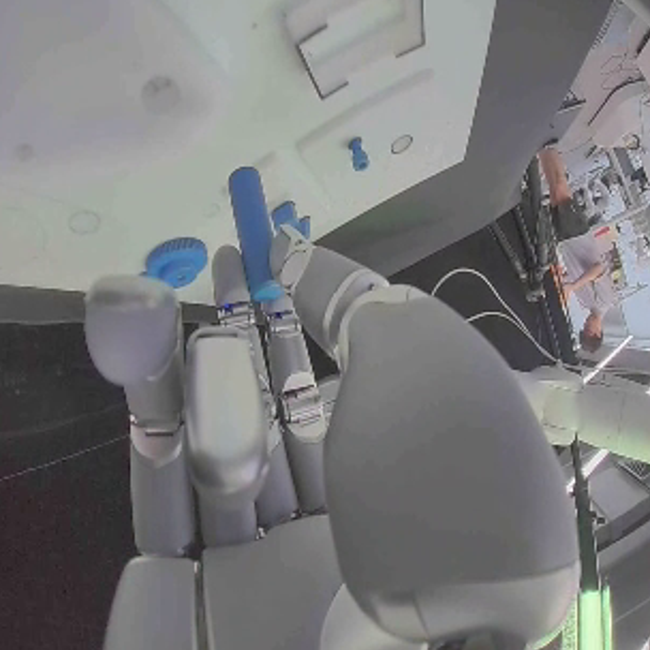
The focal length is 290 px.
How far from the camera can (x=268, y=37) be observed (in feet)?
0.398

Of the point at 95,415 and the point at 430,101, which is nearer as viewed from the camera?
the point at 430,101

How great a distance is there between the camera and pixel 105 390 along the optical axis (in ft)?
2.084

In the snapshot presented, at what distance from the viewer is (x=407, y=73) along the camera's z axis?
16.8 centimetres

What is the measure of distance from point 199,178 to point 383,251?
0.395m

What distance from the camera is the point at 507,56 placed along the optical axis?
0.552ft

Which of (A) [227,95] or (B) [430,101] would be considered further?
(B) [430,101]

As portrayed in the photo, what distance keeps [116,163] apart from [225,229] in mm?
124

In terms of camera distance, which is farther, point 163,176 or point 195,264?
point 195,264

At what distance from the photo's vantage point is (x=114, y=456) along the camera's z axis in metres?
0.598

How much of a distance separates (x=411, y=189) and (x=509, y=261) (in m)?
0.517

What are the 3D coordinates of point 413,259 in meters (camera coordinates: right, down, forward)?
(0.218, -0.131, 0.684)

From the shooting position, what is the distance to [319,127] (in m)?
0.193

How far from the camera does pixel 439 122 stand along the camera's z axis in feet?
0.753

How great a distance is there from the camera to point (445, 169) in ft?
1.052

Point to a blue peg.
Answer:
[251, 223]

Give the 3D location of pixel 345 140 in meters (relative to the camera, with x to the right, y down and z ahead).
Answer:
(0.015, -0.119, 0.213)

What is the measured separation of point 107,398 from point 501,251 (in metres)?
1.100
